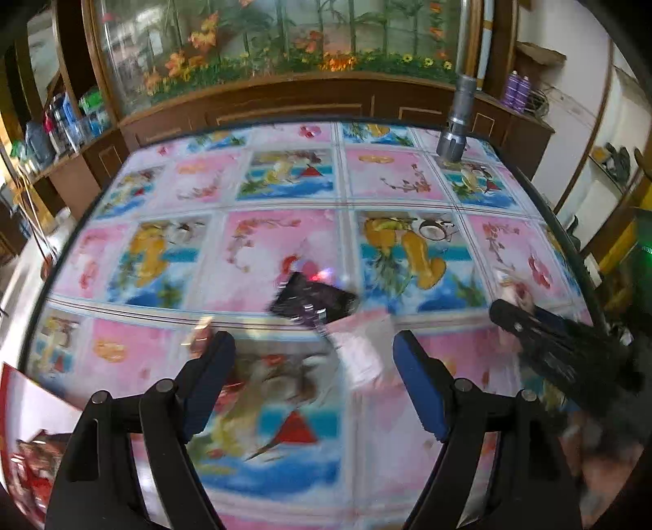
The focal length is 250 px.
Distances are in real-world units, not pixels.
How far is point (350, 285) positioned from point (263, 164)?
0.229 meters

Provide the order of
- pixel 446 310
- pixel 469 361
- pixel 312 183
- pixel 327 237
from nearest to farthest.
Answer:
pixel 469 361
pixel 446 310
pixel 327 237
pixel 312 183

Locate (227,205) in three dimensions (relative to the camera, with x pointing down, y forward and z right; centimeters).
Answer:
(-7.6, 28.8, -10.5)

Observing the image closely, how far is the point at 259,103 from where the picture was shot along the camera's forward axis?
914 mm

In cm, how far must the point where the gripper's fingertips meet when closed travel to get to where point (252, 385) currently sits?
7.9

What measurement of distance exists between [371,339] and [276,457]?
109mm

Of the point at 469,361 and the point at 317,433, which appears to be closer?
the point at 317,433

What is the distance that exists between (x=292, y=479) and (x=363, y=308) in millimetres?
145

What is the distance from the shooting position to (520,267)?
21.7 cm

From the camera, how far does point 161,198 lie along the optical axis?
312mm

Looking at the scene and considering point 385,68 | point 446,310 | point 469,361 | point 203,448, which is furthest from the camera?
point 385,68

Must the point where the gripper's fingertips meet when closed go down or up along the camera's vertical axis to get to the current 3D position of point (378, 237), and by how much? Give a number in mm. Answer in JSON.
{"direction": "up", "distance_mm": 65}

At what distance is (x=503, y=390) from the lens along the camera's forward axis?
0.146 metres

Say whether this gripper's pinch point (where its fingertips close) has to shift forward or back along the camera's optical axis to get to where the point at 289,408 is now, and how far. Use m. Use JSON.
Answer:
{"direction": "forward", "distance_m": 0.027}

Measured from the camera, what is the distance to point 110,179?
37.3 centimetres

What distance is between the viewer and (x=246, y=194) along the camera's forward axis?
0.978ft

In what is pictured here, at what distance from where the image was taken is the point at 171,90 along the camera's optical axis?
2.667ft

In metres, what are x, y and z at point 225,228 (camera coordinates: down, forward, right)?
(-0.042, 0.264, -0.097)

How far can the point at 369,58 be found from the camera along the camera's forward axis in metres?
0.819

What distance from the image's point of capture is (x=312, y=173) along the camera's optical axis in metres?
0.318

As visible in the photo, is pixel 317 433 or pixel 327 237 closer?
pixel 317 433

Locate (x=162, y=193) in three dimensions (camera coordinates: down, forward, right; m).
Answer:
(-0.112, 0.320, -0.229)

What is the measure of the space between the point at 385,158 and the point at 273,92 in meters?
0.843

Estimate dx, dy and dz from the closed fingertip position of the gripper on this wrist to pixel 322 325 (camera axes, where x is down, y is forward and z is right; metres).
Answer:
(0.008, 0.053, 0.007)

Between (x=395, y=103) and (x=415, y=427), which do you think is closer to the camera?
(x=415, y=427)

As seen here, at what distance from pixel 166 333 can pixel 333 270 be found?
164mm

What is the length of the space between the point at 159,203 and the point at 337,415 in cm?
34.4
